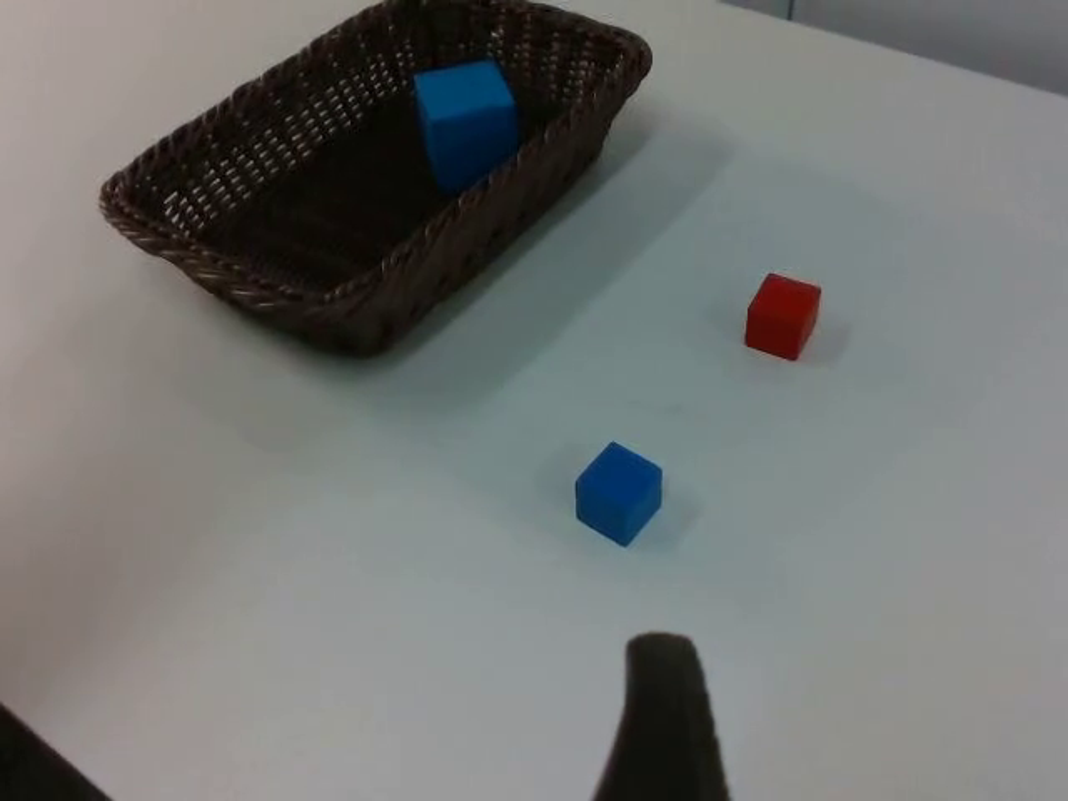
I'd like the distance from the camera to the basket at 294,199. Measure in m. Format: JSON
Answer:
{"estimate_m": 0.626}
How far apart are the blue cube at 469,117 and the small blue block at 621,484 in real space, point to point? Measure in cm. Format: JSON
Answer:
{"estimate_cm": 25.2}
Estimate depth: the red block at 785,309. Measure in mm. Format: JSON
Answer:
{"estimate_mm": 522}
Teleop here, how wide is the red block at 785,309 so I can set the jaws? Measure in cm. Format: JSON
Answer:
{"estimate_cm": 3.5}
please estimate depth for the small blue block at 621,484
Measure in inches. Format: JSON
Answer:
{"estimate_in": 17.8}
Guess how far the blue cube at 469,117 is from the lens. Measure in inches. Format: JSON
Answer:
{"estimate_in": 22.9}
